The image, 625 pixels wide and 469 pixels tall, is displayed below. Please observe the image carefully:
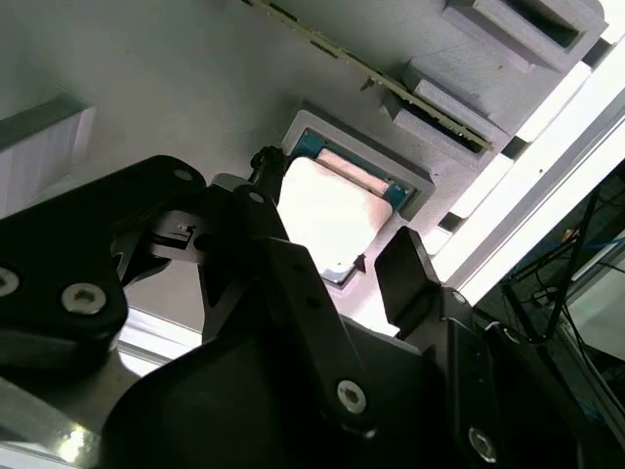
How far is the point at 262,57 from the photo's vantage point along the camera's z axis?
13.3 centimetres

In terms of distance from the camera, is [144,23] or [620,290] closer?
[144,23]

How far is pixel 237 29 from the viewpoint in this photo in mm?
129

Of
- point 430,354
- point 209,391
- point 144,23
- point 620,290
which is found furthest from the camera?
point 620,290

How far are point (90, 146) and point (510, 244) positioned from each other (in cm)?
18.6

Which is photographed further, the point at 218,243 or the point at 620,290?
the point at 620,290

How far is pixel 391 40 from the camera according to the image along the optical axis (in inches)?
5.06

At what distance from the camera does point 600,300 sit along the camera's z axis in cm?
109.4

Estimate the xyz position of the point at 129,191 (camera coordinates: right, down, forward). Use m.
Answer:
(-0.043, -0.009, 0.091)

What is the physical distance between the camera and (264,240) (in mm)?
94

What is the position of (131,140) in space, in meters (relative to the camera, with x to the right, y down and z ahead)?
(-0.071, -0.036, 0.152)

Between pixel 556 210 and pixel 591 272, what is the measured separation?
3.645 feet

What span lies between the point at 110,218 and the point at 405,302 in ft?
0.298

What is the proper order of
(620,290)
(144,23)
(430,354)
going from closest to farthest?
(430,354) < (144,23) < (620,290)

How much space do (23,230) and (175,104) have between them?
8.7 cm

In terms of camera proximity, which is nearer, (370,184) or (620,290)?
(370,184)

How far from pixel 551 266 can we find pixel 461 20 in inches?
47.01

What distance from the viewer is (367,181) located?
0.465 feet

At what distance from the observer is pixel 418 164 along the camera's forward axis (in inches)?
5.95

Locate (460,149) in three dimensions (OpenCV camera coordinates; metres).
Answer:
(0.048, -0.026, 0.123)

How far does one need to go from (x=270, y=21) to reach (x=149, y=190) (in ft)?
0.238

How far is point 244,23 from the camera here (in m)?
0.128

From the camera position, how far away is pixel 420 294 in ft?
0.407
